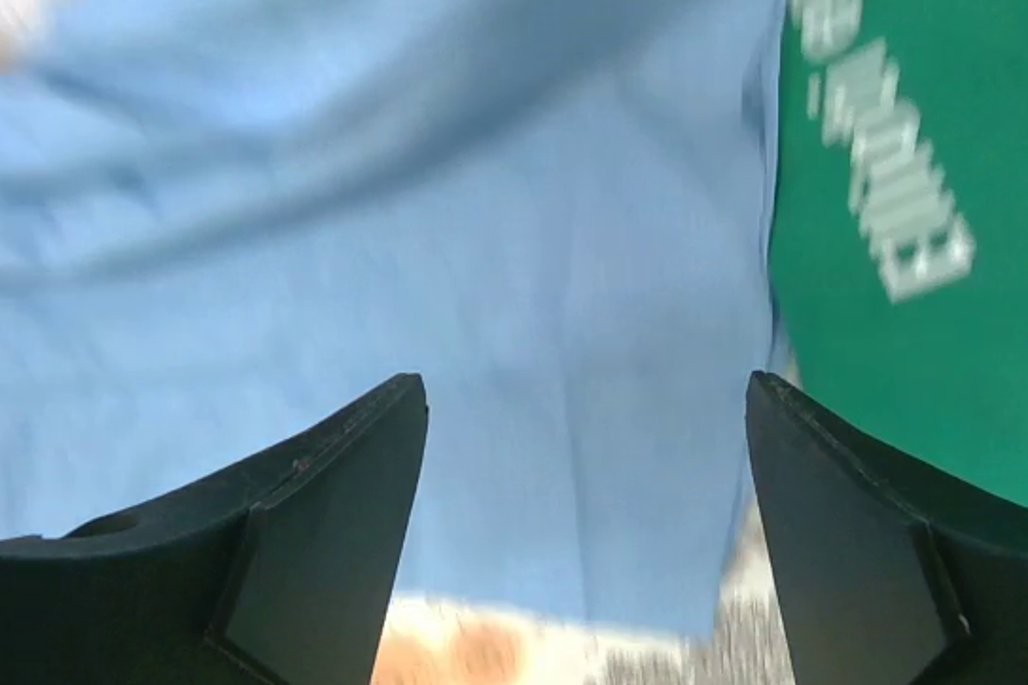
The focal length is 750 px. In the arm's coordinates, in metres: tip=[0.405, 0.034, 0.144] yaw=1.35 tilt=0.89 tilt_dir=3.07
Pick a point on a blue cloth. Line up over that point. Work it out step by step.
Blue cloth: pixel (394, 103)
Spot straight below the gripper: (651, 347)
Gap right in the picture ≈ -0.101 m
Gap up in the picture ≈ 0.094 m
Picture right, in the arm's axes = (cos(yaw), sin(yaw)) = (cos(1.35), sin(1.35)) = (0.219, 0.976)
Picture up, in the arm's axes = (-sin(yaw), cos(yaw)) = (-0.976, 0.219)
Move = gap right × picture right + gap up × picture up = -0.101 × (0.219, 0.976) + 0.094 × (-0.976, 0.219) = (-0.114, -0.078) m
New position = tip + move = (0.405, 0.034) + (-0.114, -0.078) = (0.291, -0.044) m
Distance to move = √((-0.114)² + (-0.078)²) = 0.138 m
Lined up already (within 0.02 m)? 0.138 ≥ 0.02, so no
